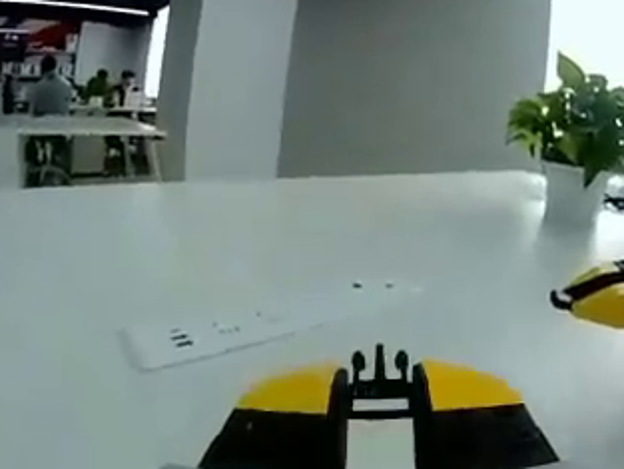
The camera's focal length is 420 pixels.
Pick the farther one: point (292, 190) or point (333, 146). Looks like point (333, 146).
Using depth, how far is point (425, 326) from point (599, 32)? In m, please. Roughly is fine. Roughly 2.3 m.
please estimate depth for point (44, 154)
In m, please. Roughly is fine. It's 3.2 m away.
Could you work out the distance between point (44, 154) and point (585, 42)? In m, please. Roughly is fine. Somewhere around 4.2 m.
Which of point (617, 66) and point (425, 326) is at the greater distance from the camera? I'd go with point (617, 66).
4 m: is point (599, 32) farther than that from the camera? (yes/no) no
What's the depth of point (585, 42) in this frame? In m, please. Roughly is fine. Close to 1.8 m.
